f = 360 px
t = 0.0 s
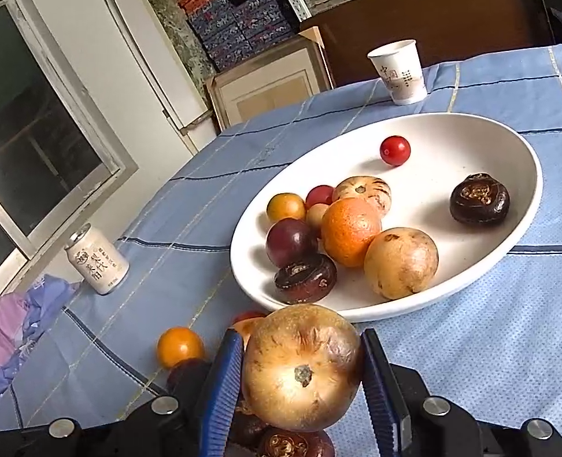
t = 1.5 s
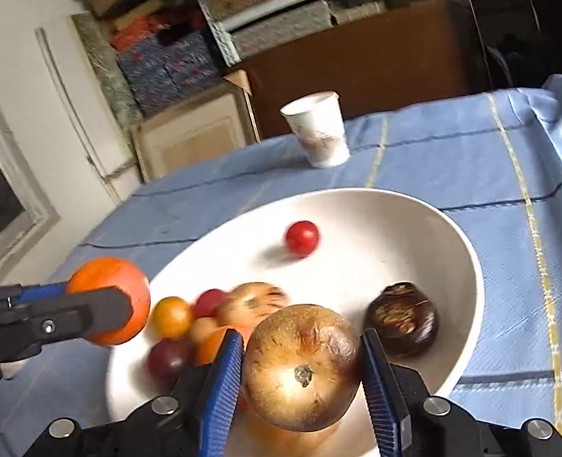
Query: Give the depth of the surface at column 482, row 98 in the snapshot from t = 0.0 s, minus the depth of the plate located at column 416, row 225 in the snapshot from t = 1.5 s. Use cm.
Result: 13.9 centimeters
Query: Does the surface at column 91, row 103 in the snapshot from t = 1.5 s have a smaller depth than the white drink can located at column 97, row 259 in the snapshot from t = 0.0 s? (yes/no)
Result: no
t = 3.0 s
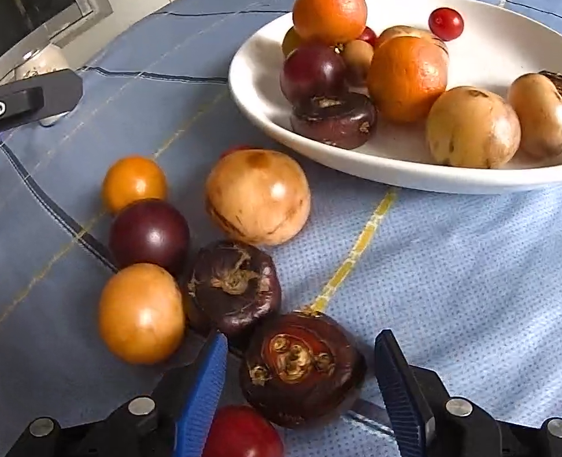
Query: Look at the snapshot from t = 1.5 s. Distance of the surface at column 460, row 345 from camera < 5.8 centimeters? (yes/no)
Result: no
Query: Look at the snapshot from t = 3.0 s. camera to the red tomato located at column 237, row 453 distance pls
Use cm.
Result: approx. 8.8 centimeters
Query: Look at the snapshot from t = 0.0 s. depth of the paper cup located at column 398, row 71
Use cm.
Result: approx. 43.7 centimeters
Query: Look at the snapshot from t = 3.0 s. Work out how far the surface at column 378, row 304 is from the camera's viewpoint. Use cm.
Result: approx. 13.3 centimeters
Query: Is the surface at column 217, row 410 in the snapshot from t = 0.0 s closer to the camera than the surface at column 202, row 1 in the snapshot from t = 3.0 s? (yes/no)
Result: yes
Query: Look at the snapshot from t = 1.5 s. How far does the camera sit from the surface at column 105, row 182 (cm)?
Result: approx. 149.8 centimeters
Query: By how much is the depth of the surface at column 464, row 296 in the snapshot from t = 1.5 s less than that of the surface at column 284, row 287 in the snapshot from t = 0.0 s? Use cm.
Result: 6.1 centimeters
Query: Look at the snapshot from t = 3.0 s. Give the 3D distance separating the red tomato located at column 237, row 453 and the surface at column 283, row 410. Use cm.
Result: approx. 2.1 centimeters
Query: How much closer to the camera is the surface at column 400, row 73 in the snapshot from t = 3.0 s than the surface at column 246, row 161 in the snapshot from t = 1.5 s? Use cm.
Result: 42.8 centimeters
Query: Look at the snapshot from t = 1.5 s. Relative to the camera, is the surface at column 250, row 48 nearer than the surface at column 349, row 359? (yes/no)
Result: no
